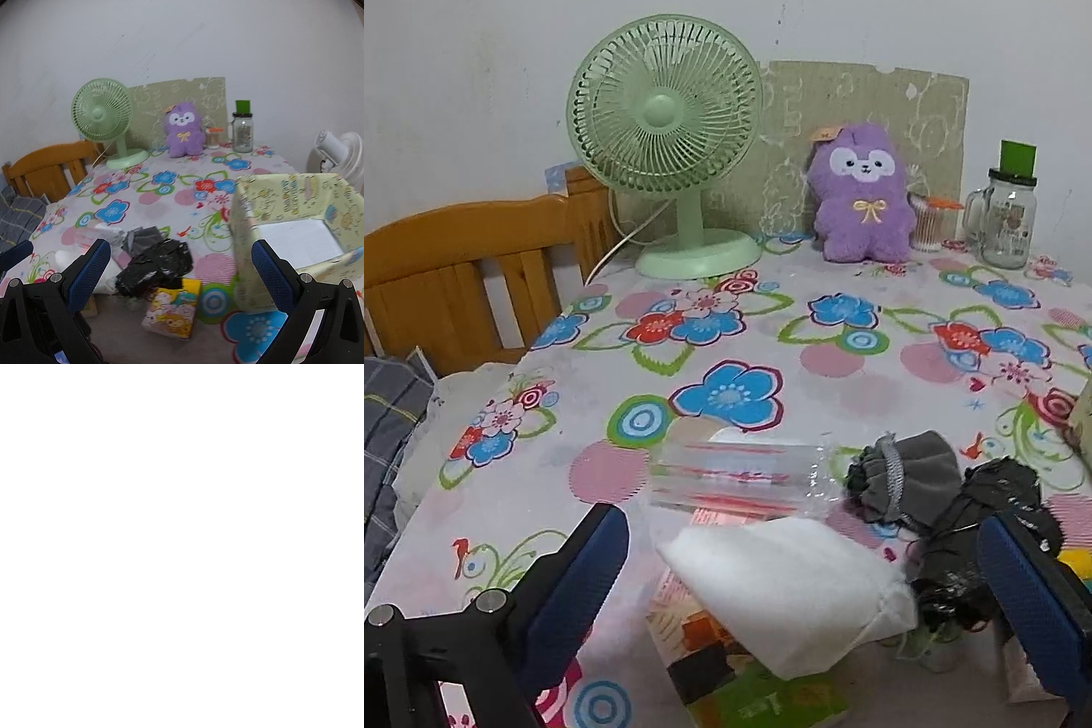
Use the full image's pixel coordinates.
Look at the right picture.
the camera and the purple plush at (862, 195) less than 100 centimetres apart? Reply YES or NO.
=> YES
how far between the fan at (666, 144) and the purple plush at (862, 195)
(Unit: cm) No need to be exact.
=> That's roughly 26 centimetres.
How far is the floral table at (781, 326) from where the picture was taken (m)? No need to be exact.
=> Around 0.43 metres.
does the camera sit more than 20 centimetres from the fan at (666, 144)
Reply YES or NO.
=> YES
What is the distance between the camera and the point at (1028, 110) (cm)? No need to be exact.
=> About 53 centimetres from the camera.
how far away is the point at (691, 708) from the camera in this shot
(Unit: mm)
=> It's about 127 millimetres away.
